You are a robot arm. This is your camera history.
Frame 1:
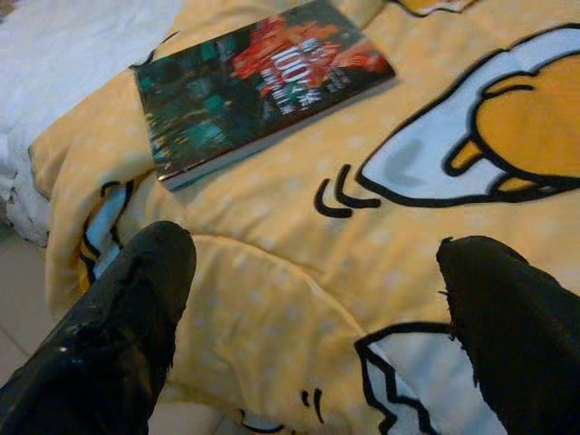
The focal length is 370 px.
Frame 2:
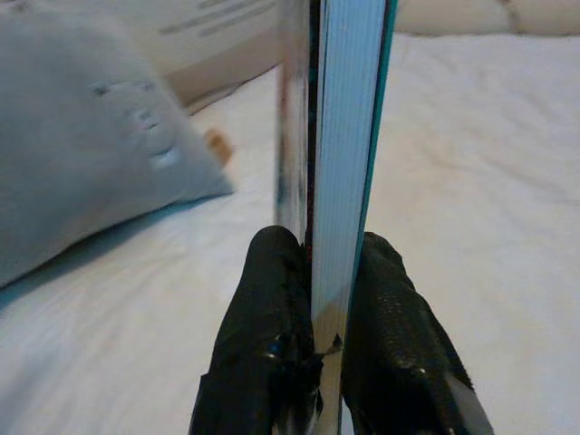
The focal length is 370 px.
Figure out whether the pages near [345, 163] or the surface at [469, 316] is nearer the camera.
The pages near [345, 163].
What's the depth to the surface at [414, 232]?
0.360 meters.
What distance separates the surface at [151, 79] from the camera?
0.360 meters.
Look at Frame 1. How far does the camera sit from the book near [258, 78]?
0.311 meters.
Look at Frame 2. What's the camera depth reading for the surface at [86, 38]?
0.345 meters.
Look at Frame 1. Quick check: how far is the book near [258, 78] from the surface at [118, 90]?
0.163 meters.
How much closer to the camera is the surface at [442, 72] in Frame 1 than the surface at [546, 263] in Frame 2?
0.054 meters.
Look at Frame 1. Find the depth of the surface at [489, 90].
0.237 meters.
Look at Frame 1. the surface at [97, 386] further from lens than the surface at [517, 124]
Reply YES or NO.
NO.
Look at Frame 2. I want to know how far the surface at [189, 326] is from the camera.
0.293 meters.
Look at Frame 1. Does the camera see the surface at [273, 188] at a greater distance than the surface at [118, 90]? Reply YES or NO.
NO.
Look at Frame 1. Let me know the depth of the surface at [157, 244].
0.085 meters.
